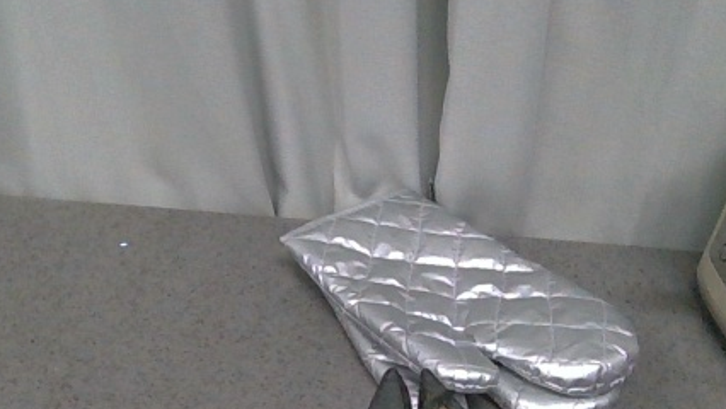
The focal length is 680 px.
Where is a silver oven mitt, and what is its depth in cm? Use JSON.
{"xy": [426, 292], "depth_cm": 51.9}
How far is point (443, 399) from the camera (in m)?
0.09
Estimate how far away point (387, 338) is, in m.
0.47
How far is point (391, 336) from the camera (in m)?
0.46
